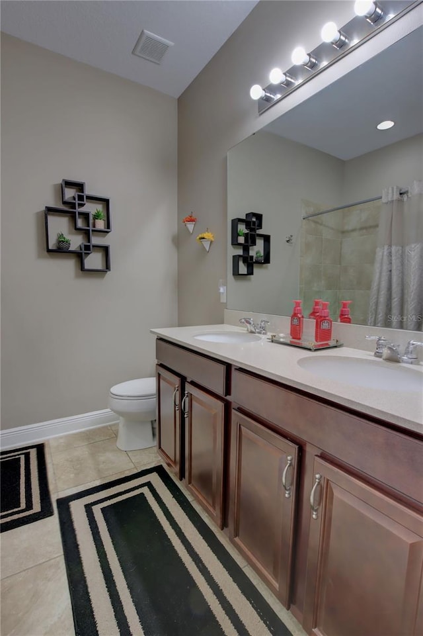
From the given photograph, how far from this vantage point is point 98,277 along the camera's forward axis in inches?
93.1

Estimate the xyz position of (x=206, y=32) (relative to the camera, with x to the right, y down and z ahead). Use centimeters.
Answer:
(-3, -185, 193)

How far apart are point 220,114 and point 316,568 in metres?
2.50

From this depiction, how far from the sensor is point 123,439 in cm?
210

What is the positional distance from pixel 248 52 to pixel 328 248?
1.41 m

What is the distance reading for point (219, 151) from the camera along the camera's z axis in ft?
6.99

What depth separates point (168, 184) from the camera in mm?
2631

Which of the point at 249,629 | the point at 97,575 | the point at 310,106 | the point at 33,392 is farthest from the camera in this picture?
the point at 33,392

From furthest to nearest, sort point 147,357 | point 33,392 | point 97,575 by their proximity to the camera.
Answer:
point 147,357, point 33,392, point 97,575

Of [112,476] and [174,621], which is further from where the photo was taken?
[112,476]

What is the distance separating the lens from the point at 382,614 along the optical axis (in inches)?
27.4

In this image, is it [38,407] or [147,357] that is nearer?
[38,407]

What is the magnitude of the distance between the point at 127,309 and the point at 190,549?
1.75m

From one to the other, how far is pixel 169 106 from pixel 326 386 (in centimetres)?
276

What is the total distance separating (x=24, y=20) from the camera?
72.3 inches

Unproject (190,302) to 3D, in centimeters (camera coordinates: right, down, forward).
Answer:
(-18, -14, 258)

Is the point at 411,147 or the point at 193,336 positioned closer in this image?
the point at 411,147

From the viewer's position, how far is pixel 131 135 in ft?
7.91

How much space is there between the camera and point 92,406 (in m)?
2.42

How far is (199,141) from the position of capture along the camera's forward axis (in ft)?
7.66

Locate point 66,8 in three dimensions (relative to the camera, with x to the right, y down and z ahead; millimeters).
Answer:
(-863, -1835, 1770)

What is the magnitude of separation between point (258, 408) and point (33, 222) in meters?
2.02

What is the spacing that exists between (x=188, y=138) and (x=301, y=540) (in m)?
2.72
